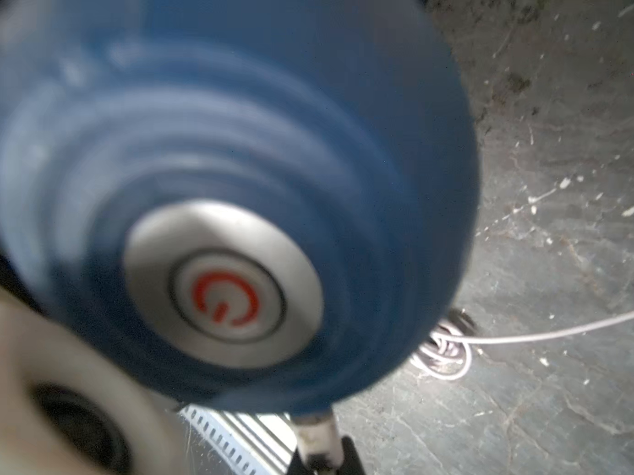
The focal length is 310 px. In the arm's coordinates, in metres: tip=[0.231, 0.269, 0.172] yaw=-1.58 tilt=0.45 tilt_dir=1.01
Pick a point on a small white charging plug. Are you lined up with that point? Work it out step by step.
Small white charging plug: pixel (318, 439)
Going straight down, the gripper lands at: (409, 296)
Error right in the image ≈ 0.003 m
Error up in the image ≈ 0.015 m (as if seen from straight overhead; perspective puts the point's pixel below the landing spot)
Image right, in the arm's axes = (cos(yaw), sin(yaw)) = (cos(-1.58), sin(-1.58)) = (-0.009, -1.000)
Image up, in the arm's axes = (-sin(yaw), cos(yaw)) = (1.000, -0.009)
Move = error right * image right + error up * image up = 0.003 * (-0.009, -1.000) + 0.015 * (1.000, -0.009) = (0.015, -0.003) m
New position = tip + move = (0.231, 0.269) + (0.015, -0.003) = (0.246, 0.266) m
Length of the move = sqrt(0.015^2 + (-0.003)^2) = 0.015 m
Lined up (within 0.02 m)? 0.015 < 0.02, so yes
